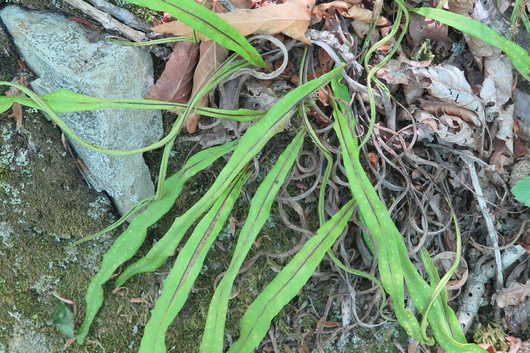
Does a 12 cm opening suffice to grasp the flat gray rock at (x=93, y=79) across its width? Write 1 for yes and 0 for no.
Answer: 1
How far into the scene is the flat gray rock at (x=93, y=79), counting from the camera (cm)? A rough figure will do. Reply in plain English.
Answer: 35 cm, roughly.
